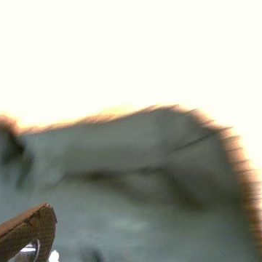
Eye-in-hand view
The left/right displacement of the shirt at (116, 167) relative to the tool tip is 0.05m to the left.
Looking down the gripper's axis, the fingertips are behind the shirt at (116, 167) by 0.13m.
